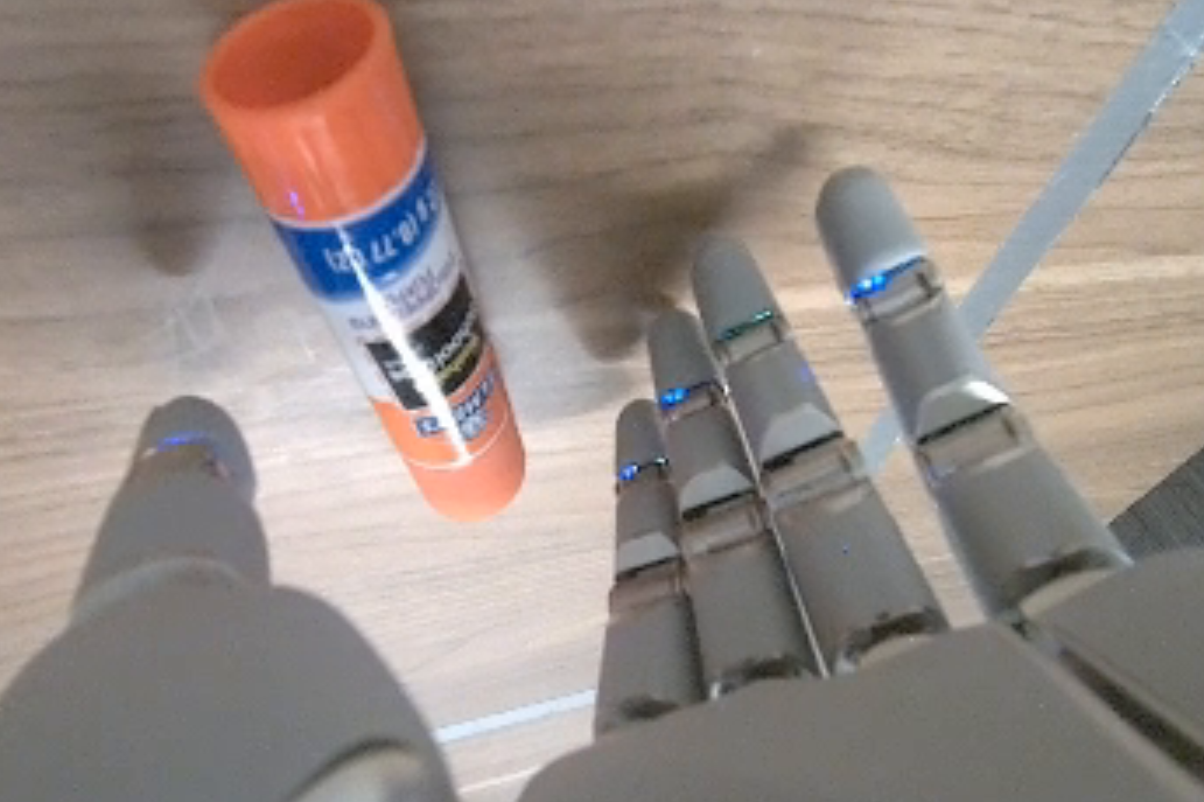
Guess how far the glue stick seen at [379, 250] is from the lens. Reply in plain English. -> Somewhere near 12 cm.
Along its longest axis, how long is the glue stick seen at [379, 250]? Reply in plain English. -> It's 10 cm long.
